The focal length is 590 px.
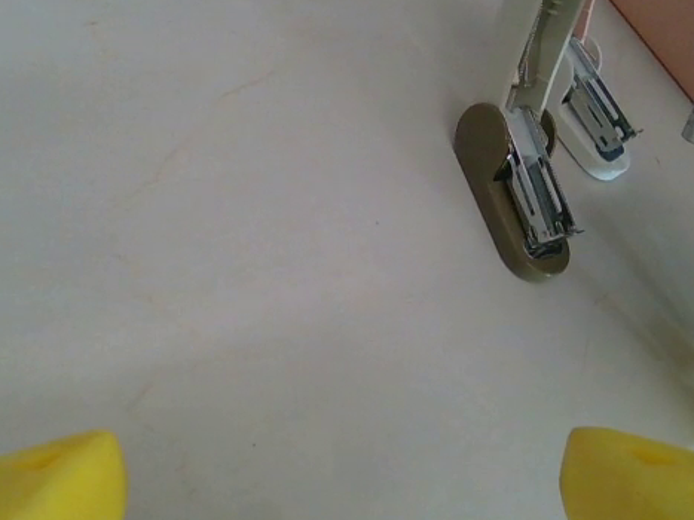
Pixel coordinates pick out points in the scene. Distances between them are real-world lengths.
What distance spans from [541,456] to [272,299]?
0.314 feet

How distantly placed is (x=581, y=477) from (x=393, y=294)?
3.86 inches

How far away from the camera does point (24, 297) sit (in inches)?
5.37

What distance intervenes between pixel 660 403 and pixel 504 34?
14.2 cm

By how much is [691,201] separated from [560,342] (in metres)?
0.129

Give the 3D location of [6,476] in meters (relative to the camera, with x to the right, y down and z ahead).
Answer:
(-0.044, 0.028, 0.075)

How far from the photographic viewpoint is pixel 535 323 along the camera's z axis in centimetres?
20.3

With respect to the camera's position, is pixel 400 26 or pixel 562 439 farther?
pixel 400 26

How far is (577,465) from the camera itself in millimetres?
90

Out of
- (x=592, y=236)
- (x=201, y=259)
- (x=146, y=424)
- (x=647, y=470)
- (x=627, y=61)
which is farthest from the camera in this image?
(x=627, y=61)

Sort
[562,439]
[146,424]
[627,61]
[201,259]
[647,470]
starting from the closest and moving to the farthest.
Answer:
[647,470]
[146,424]
[201,259]
[562,439]
[627,61]

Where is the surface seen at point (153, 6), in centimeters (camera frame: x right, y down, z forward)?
(-6.4, -8.4, 18.8)

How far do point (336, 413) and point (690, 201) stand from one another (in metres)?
0.214

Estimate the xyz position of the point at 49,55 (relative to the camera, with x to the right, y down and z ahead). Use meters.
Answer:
(-0.086, -0.059, 0.165)

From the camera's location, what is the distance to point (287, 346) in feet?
0.526

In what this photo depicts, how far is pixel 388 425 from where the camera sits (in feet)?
0.537

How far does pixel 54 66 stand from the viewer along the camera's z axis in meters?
0.164

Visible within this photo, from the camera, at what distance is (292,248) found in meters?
0.173

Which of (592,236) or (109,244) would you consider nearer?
(109,244)

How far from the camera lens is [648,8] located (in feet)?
1.022

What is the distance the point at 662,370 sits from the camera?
0.221m

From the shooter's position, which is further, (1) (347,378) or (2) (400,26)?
(2) (400,26)

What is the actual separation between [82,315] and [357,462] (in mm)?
79
